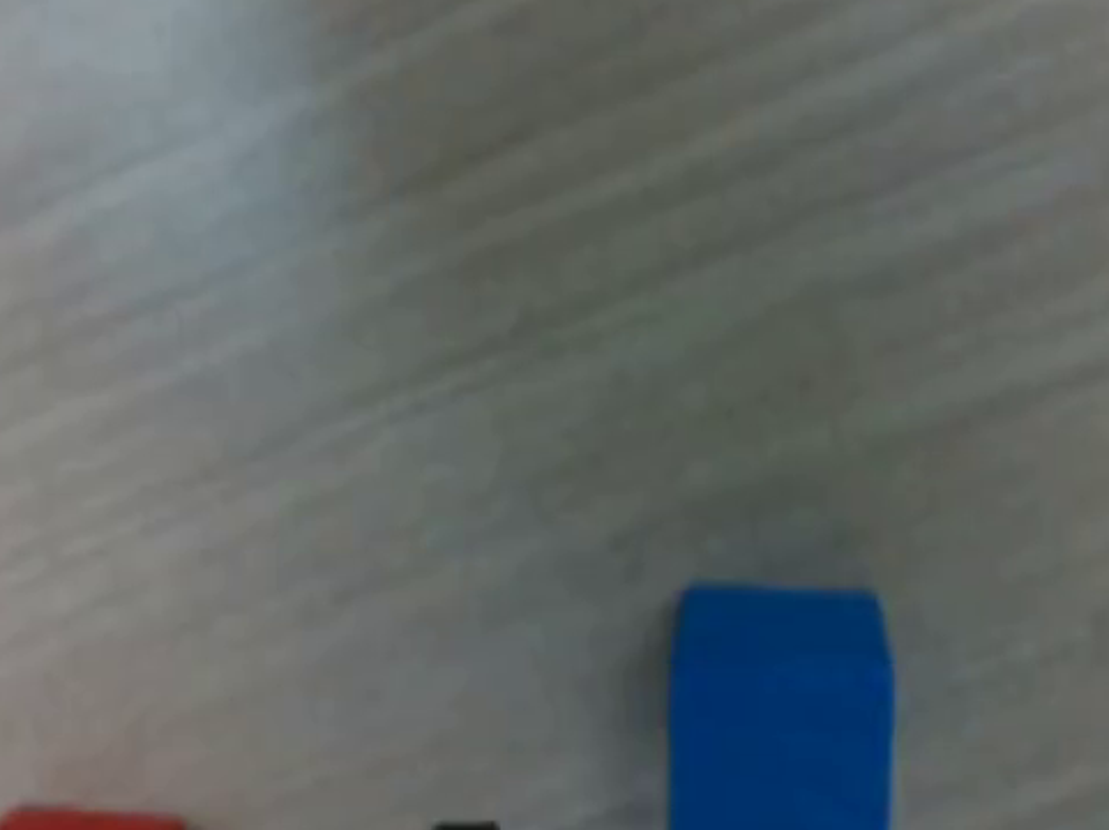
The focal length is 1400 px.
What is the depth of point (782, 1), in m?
0.170
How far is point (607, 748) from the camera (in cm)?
19.1
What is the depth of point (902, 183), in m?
0.172
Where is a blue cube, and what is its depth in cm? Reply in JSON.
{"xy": [782, 669], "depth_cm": 15.8}
